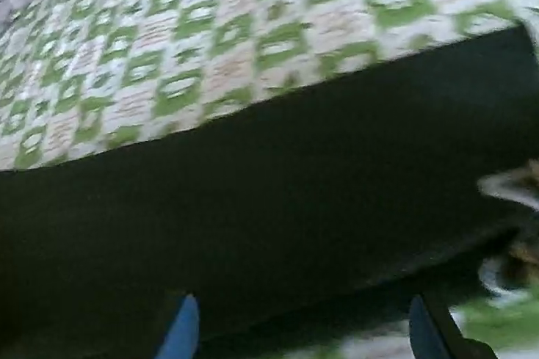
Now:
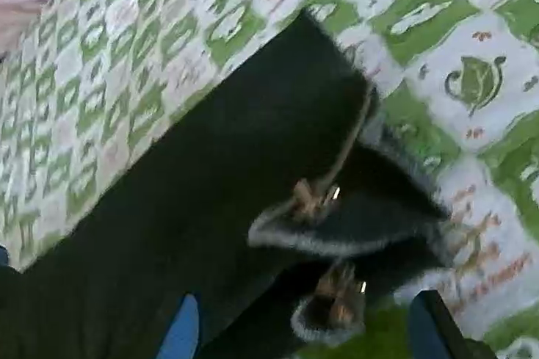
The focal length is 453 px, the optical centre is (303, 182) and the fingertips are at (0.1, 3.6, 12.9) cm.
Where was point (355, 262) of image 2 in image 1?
out of view
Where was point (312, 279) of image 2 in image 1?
[504, 243]
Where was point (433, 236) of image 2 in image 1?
out of view
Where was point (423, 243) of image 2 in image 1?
out of view
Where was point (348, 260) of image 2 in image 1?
out of view
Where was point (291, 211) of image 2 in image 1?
[528, 180]
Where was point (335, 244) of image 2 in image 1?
out of view
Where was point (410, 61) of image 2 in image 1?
out of view
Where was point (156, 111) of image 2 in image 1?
[295, 46]
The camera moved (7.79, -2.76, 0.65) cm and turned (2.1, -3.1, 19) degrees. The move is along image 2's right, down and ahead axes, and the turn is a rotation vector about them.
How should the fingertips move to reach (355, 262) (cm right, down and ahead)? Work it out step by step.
Match in image 1: out of view, so can't triangulate
Estimated depth: about 12.4 cm
Right of the camera = (x - centre x) * depth / focal length = (355 - 303) * 12.4 / 453 = 1.4 cm
Down from the camera = (y - centre y) * depth / focal length = (262 - 182) * 12.4 / 453 = 2.2 cm
From the fingertips = (right, down, depth) - fingertips = (1.4, 2.2, 12.4) - (0.1, 3.6, 12.9) = (1.3, -1.4, -0.5) cm
Between the fingers? maybe
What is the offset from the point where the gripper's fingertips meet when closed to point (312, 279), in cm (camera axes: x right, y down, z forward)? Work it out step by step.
Match in image 1: (504, 243)
Lens distortion: too large to triangulate
Estimated depth: about 13.1 cm
Right of the camera = (x - centre x) * depth / focal length = (312 - 303) * 13.1 / 453 = 0.3 cm
Down from the camera = (y - centre y) * depth / focal length = (279 - 182) * 13.1 / 453 = 2.8 cm
From the fingertips = (right, down, depth) - fingertips = (0.3, 2.8, 13.1) - (0.1, 3.6, 12.9) = (0.2, -0.8, 0.2) cm
Between the fingers? yes
